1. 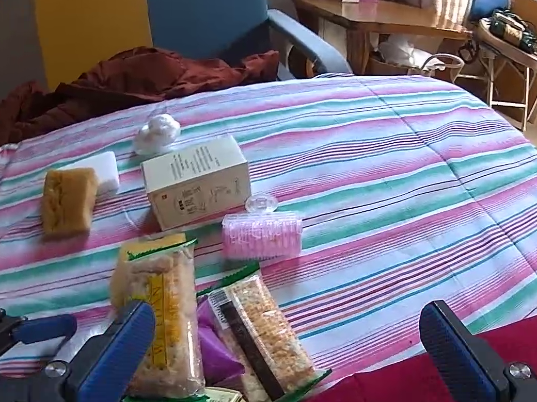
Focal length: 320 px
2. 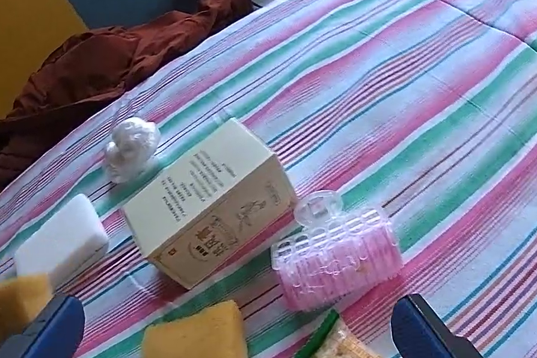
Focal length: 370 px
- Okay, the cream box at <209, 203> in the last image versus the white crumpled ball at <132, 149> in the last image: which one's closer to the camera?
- The cream box is the nearer one.
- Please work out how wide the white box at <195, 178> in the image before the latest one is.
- 9.7 cm wide.
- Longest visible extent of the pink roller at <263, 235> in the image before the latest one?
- 6.4 cm or so.
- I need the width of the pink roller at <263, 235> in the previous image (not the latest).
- Around 4.1 cm, I'd say.
